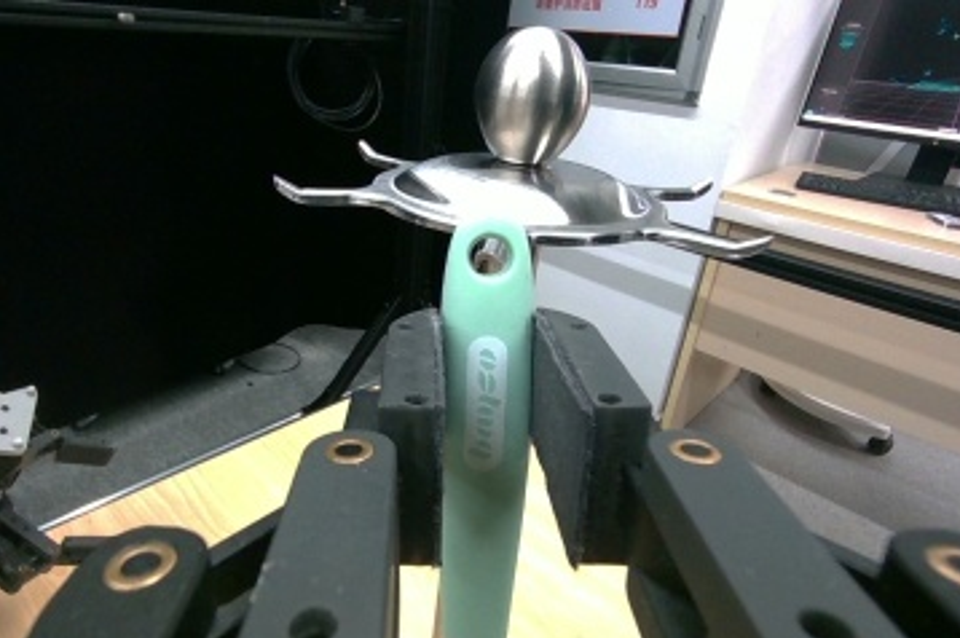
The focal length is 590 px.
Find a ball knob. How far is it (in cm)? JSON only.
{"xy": [534, 87], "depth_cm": 14.9}
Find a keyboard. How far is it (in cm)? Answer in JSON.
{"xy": [878, 188], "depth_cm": 137.1}
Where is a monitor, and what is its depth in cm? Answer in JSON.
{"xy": [907, 81], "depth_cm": 135.9}
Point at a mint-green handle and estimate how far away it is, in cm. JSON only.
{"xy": [486, 301], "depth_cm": 9.7}
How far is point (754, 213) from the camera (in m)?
1.294
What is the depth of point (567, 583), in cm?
51.5
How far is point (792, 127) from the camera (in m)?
1.553
